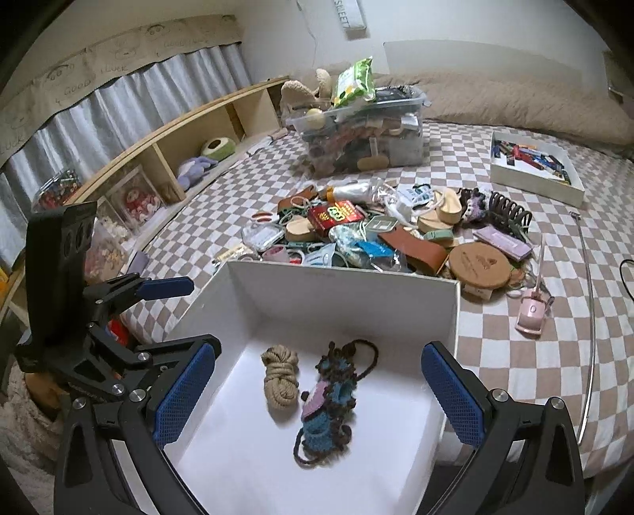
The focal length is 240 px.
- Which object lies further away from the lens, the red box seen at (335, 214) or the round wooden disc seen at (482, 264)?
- The red box
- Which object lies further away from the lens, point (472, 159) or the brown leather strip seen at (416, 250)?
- Point (472, 159)
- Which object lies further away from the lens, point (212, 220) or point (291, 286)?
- Point (212, 220)
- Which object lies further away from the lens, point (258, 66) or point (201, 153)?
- Point (258, 66)
